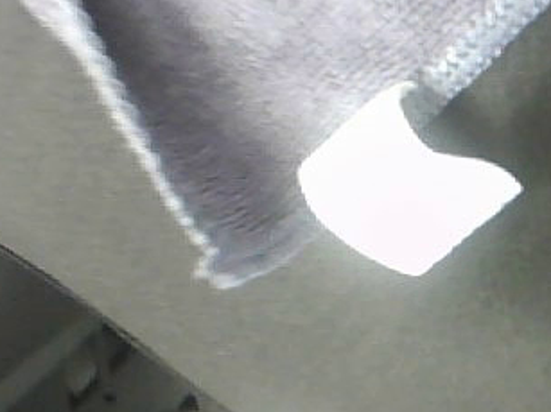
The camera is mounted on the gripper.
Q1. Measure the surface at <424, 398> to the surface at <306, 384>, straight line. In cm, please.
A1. 3.0 cm.

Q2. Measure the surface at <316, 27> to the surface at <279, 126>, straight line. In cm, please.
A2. 2.2 cm.

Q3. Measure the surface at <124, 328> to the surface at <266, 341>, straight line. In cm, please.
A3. 4.3 cm.

